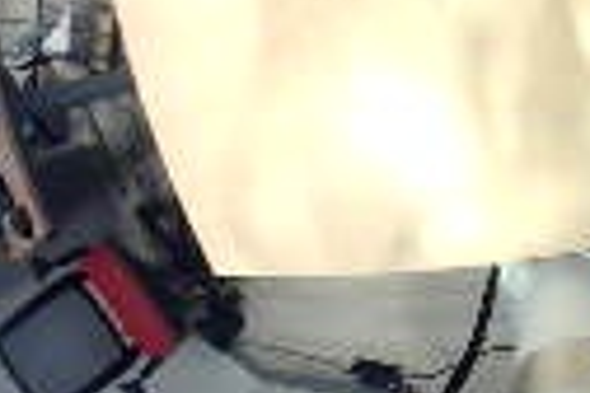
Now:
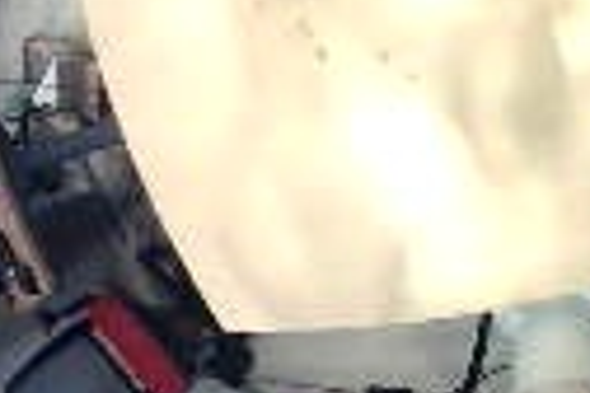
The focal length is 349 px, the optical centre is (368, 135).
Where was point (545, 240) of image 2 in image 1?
[562, 189]
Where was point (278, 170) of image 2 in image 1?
[289, 99]
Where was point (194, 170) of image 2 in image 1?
[202, 99]
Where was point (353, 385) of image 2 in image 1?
[342, 356]
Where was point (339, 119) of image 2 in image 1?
[358, 45]
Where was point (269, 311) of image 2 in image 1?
[268, 250]
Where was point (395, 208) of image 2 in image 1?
[409, 143]
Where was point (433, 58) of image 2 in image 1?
out of view
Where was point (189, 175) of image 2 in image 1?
[196, 105]
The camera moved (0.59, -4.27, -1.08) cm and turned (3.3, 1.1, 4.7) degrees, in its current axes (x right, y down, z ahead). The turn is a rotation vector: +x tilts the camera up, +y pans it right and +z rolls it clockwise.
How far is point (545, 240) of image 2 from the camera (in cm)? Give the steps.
Same point in image 1: (562, 189)
Lens distortion: too large to triangulate
Depth ≈ 26.6 cm
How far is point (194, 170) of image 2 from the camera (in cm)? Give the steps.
Same point in image 1: (202, 99)
Lens distortion: too large to triangulate
Depth ≈ 36.7 cm
